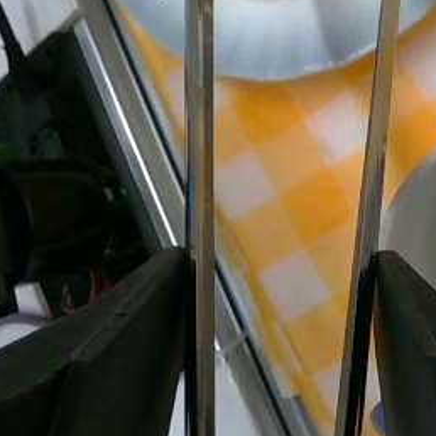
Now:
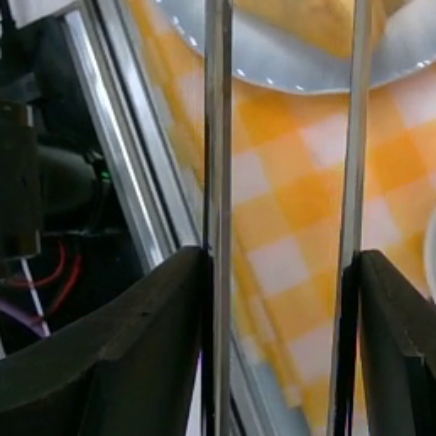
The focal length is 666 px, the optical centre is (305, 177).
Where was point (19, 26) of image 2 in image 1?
[28, 47]
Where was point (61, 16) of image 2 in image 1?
[70, 28]
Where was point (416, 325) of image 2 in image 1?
on the gripper
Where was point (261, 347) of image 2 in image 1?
[292, 376]
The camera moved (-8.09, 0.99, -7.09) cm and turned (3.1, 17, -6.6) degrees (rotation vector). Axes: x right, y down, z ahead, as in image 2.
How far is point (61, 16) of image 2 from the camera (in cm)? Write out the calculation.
Match in image 1: (70, 28)
Lens distortion: small
Without the rotation = (70, 28) rotated by (-3.1, -17, 6.6) degrees = (-160, 2)
Parallax in x = -160 - 61 = -221 px
Pixels from centre = -160 - 305 = -465 px
Depth = (focal length * move right - pixels from centre * move ahead) / parallax = (666 * (-8.09) - (-465) * (-7.09)) / (-221) = (-5387.94 - 3296.85) / (-221) = -8684.79 / (-221) = 39.3 cm
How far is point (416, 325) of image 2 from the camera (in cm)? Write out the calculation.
Match in image 1: it moves with the camera, so can't triangulate
Estimated depth ≈ 9.7 cm
